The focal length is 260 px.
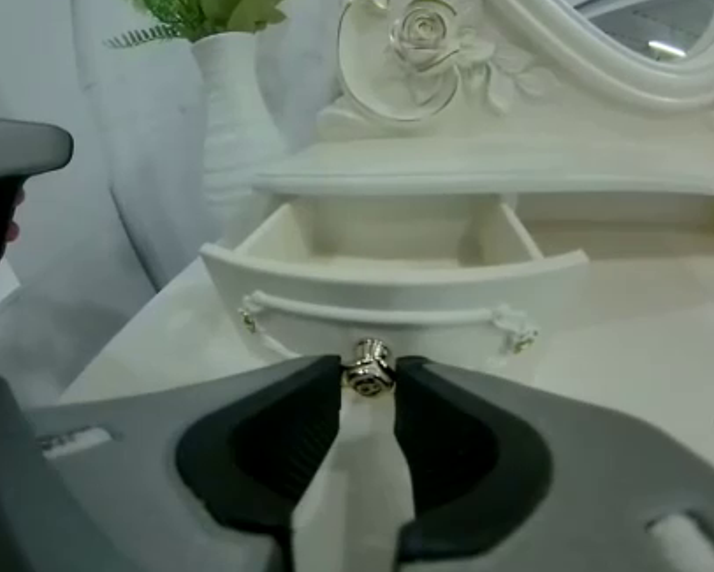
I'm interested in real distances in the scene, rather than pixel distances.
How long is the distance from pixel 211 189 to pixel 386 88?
7.36 inches

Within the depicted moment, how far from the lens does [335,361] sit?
0.107 m

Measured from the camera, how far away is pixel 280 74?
0.780 feet

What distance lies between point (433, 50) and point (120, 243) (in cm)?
64.0

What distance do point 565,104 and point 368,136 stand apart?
0.205 m

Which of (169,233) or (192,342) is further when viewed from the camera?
(169,233)

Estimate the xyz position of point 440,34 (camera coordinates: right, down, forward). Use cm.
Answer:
(6.8, -20.0, 14.7)

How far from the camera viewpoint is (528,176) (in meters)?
0.123

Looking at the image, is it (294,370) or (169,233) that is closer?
(294,370)

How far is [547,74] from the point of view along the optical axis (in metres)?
0.161

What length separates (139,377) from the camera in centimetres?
17.4

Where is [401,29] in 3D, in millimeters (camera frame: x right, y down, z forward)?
(37, -213, 155)

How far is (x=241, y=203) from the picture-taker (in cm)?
20.3

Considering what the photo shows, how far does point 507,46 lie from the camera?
0.155m

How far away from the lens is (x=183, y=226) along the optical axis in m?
0.420

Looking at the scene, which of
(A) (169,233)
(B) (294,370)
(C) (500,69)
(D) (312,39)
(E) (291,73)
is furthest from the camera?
(A) (169,233)

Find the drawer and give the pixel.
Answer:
(393, 257)

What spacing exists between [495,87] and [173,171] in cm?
46.6
